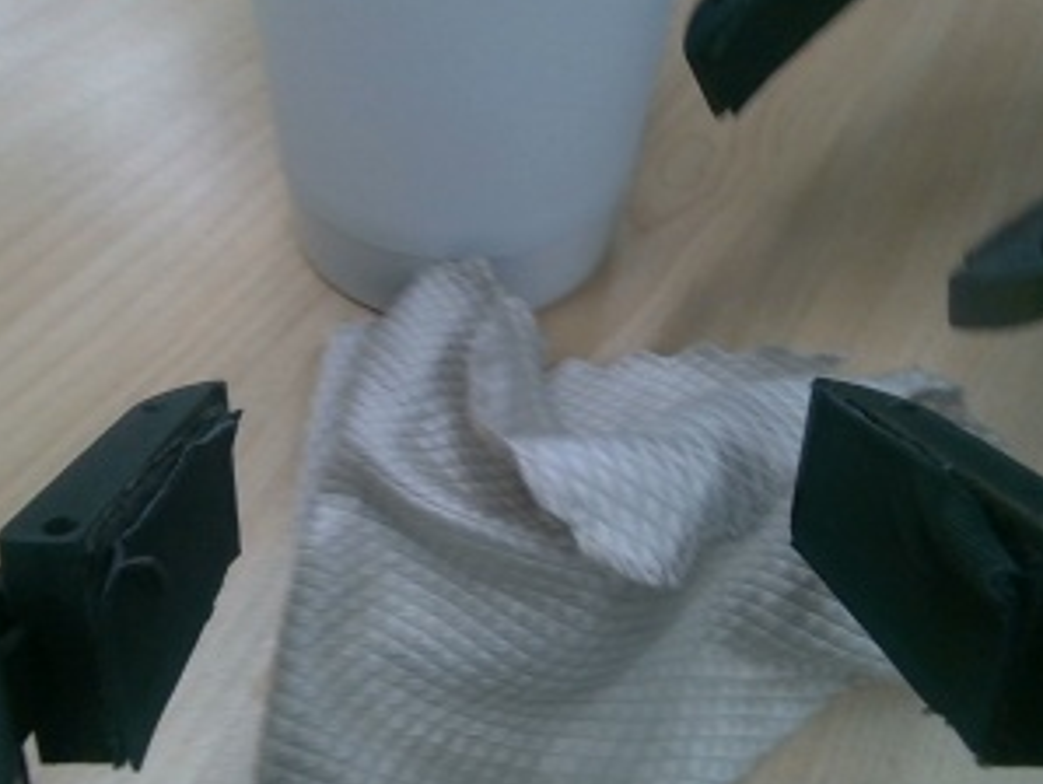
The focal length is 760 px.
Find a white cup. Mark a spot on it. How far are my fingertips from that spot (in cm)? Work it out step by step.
Where the fingertips would meet: at (499, 432), depth ~ 11.4 cm
White cup: at (463, 71), depth ~ 12.8 cm
Forward = object depth - fingertip depth = 12.8 - 11.4 = 1.4 cm
Right of the fingertips ~ -0.5 cm
Down from the fingertips ~ -6.0 cm
Distance = sqrt(forward**2 + right**2 + down**2) = sqrt(1.4**2 + (-0.5)**2 + (-6.0)**2) = 6.2 cm
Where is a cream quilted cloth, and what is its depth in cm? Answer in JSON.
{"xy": [565, 635], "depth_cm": 12.6}
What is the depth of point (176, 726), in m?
0.129
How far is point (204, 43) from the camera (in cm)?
24.1
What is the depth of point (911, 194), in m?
0.207
